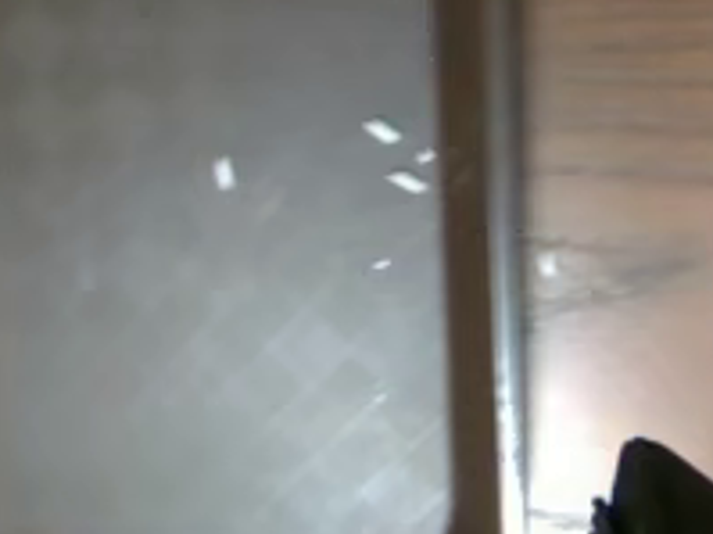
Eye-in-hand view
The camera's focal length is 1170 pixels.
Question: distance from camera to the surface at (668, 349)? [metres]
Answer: Its depth is about 0.247 metres.

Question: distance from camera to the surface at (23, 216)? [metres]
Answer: Its depth is about 0.249 metres.

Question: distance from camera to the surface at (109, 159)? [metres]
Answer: Its depth is about 0.242 metres.

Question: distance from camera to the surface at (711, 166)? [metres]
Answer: Its depth is about 0.232 metres.

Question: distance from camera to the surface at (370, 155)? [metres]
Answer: Its depth is about 0.235 metres.

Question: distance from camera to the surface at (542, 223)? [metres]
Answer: Its depth is about 0.240 metres.

